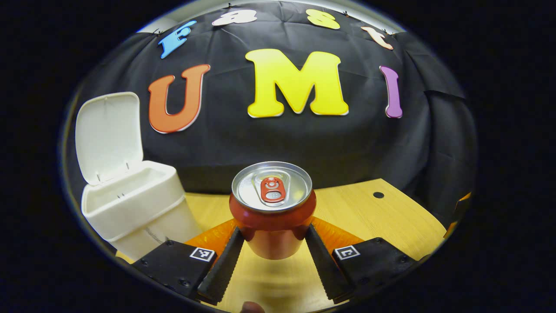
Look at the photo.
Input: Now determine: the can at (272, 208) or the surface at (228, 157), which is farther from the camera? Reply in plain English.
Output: The surface at (228, 157) lies farther out.
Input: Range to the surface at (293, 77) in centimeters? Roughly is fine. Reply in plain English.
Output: Estimated at 37 cm.
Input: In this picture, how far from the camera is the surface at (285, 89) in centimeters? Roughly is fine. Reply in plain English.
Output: About 38 cm.
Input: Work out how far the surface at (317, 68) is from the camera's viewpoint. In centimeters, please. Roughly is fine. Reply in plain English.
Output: It's roughly 36 cm from the lens.
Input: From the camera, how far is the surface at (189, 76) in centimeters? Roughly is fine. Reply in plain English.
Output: Approximately 36 cm.
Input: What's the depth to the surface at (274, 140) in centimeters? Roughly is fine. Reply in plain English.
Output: That's 43 cm.
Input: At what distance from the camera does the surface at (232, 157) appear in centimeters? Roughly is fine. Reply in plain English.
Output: About 44 cm.
